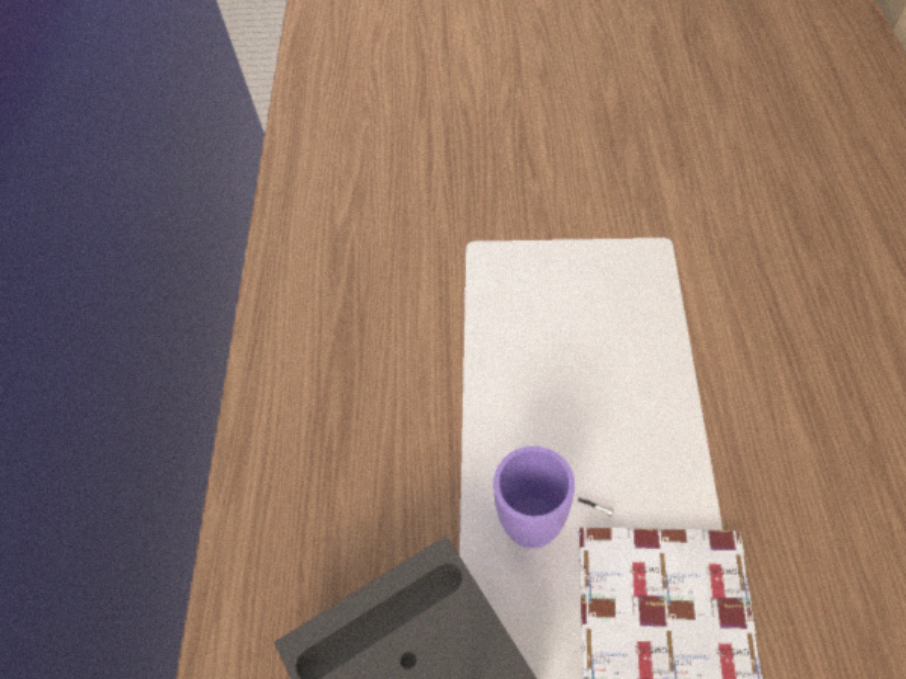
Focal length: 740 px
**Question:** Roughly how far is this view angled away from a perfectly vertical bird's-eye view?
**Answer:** roughly 35°

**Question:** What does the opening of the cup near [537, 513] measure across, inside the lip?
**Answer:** roughly 53 millimetres

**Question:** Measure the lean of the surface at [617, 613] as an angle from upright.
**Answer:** roughly 90°

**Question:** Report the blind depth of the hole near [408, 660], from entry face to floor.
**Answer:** roughly 14 millimetres

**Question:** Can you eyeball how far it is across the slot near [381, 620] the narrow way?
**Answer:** roughly 22 millimetres

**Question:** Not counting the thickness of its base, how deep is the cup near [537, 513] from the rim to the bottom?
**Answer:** roughly 78 millimetres

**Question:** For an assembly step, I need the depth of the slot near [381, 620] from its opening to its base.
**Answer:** roughly 19 millimetres

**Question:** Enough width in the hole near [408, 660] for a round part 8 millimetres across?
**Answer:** yes

